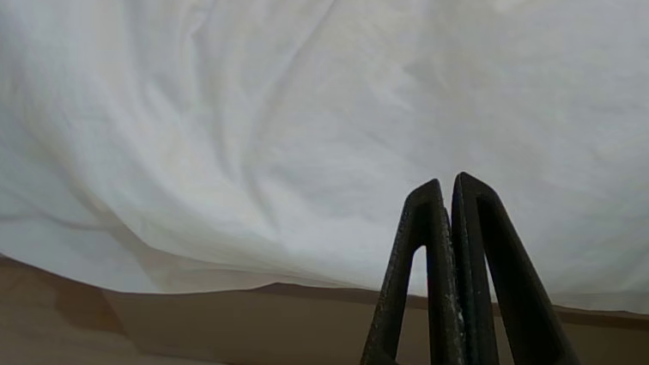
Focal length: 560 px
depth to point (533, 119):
34 cm.
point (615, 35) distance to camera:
34 cm.
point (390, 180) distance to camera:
37 cm.
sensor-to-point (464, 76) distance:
37 cm.
